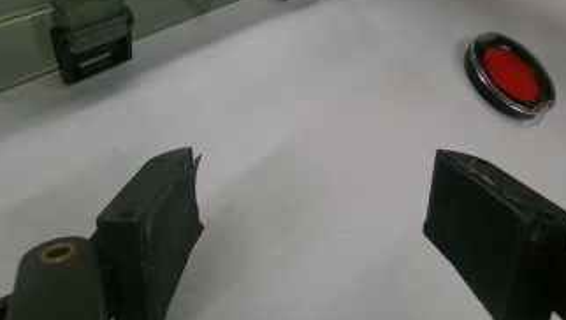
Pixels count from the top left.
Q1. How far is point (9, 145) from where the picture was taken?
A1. 123mm.

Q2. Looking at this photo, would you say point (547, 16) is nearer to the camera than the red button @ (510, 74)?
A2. Nope.

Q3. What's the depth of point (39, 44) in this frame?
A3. 123mm.

